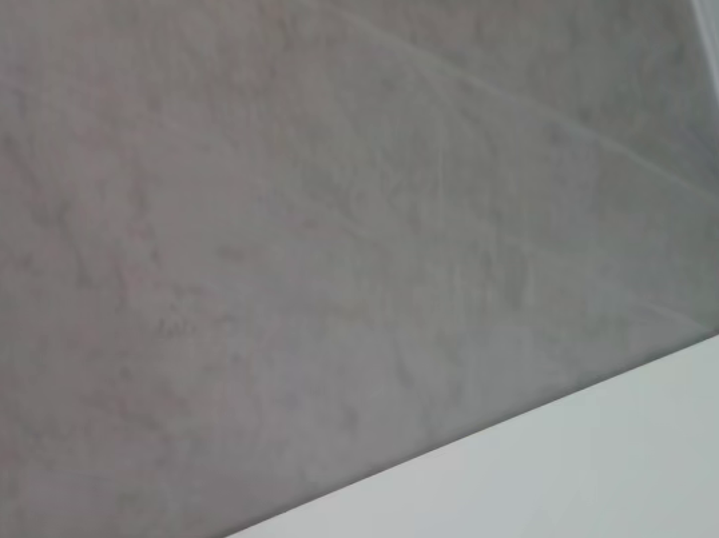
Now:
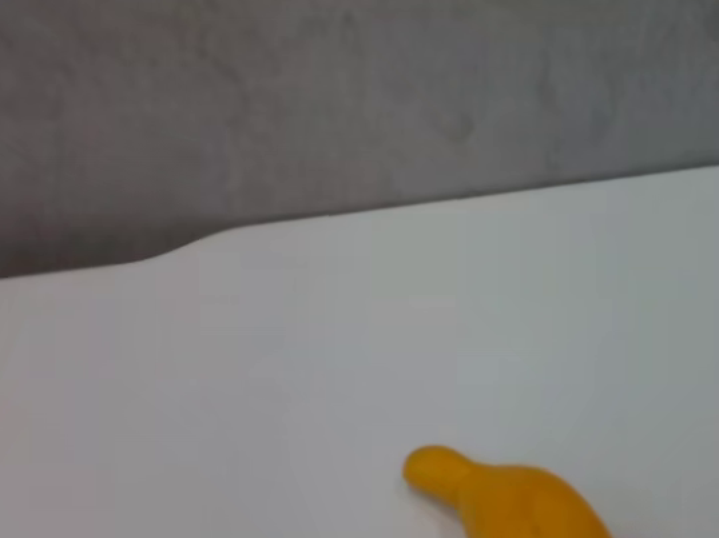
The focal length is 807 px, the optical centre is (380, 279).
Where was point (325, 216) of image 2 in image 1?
[256, 525]
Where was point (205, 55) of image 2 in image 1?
[129, 419]
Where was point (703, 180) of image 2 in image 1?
[552, 413]
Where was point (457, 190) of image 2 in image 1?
[363, 471]
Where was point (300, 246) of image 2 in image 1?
out of view
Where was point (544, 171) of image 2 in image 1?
[428, 437]
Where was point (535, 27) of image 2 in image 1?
[383, 331]
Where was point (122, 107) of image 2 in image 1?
[68, 479]
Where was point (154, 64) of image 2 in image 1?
[89, 437]
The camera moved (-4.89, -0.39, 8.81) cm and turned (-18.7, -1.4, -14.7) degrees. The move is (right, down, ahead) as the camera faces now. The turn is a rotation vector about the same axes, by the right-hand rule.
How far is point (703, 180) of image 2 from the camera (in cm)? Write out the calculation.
Same point in image 1: (552, 413)
Lens distortion: small
Without the rotation = (552, 413) rotated by (18.7, 1.4, 14.7) degrees = (565, 192)
Disparity in x = 565 - 703 = -138 px
Pixels from centre = 565 - 380 = 185 px
Depth = (focal length * move right - pixels from centre * move ahead) / disparity = (807 * (-4.89) - 185 * 8.81) / (-138) = (-3946.23 - 1629.85) / (-138) = -5576.08 / (-138) = 40.4 cm
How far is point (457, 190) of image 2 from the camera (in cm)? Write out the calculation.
Same point in image 1: (363, 471)
Lens distortion: small
Without the rotation = (363, 471) rotated by (18.7, 1.4, 14.7) degrees = (369, 199)
Disparity in x = 369 - 457 = -88 px
Pixels from centre = 369 - 380 = -11 px
Depth = (focal length * move right - pixels from centre * move ahead) / disparity = (807 * (-4.89) - (-11) * 8.81) / (-88) = (-3946.23 - (-96.91)) / (-88) = -3849.32 / (-88) = 43.7 cm
